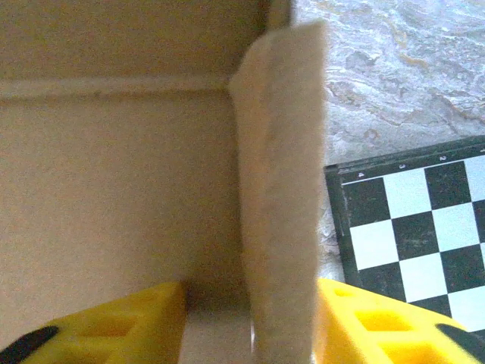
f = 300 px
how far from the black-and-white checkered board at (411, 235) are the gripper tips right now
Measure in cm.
roughly 23.6 cm
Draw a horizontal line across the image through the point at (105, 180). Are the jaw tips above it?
no
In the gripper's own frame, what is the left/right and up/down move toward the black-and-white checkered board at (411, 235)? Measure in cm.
right: 15.5 cm / down: 8.8 cm
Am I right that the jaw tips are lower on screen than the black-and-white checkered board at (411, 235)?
yes
